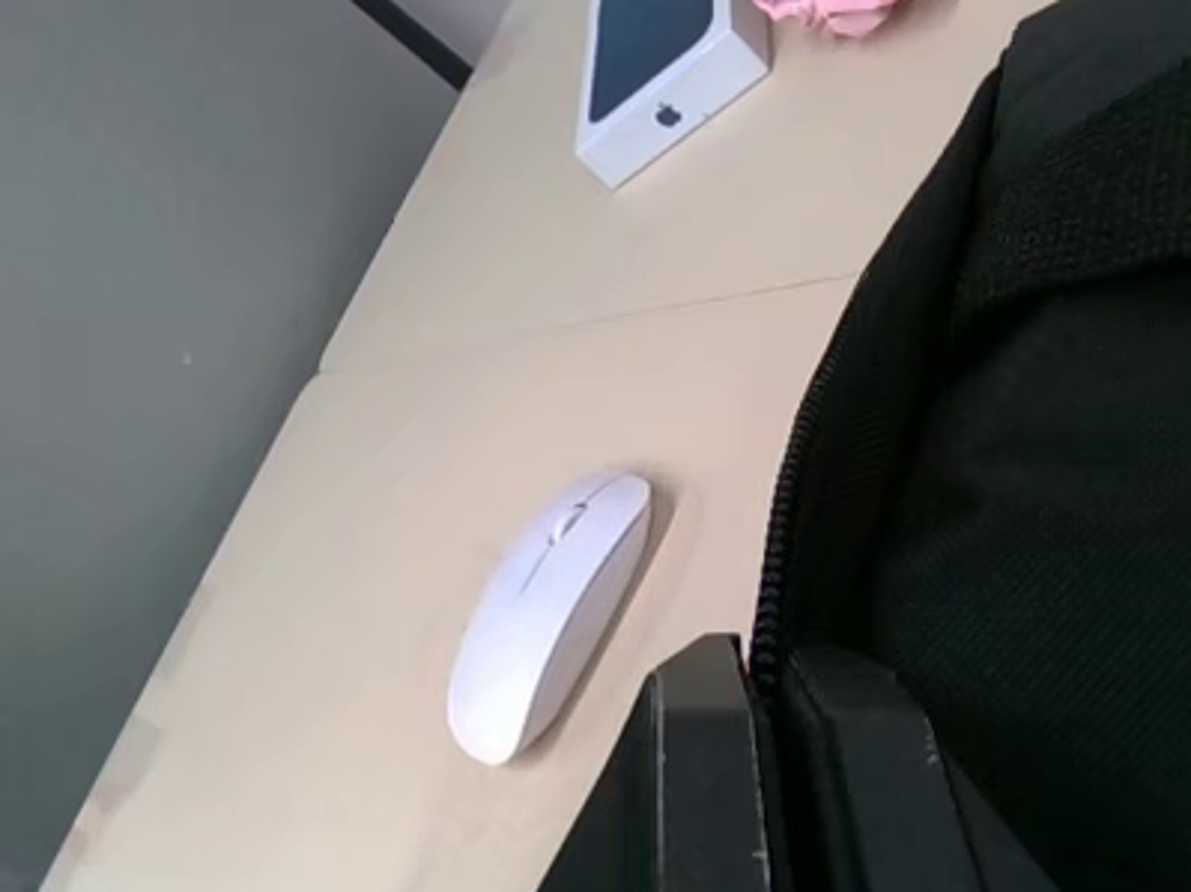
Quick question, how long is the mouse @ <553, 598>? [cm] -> Around 11.0 cm
